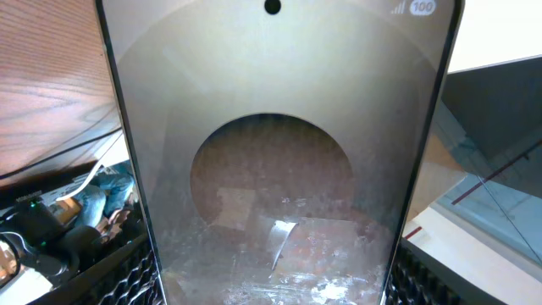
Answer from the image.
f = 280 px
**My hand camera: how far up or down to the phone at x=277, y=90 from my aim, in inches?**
up: 2.2

